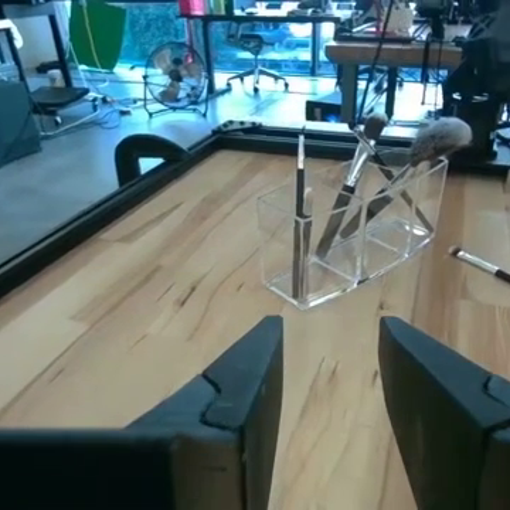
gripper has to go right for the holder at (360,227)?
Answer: Yes
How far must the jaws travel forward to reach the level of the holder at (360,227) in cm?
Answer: 27.6 cm
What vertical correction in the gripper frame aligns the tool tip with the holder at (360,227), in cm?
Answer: Down: 5.1 cm
